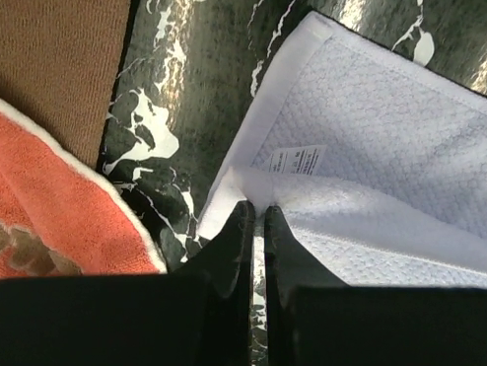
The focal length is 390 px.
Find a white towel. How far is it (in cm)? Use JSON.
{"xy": [413, 133], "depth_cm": 18.5}
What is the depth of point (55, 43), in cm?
15.7
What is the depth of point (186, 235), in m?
0.236
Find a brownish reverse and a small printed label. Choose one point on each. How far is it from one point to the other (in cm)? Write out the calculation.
Brownish reverse: pixel (34, 30), depth ≈ 15.2 cm
Small printed label: pixel (290, 159), depth ≈ 18.9 cm
Difference in the image plane ≈ 11.7 cm
Depth difference = 18.9 − 15.2 = 3.7 cm
Straight-line distance = √(difference in the image plane² + depth difference²) = √(11.7² + 3.7²) = 12.3 cm
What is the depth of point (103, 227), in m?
0.220
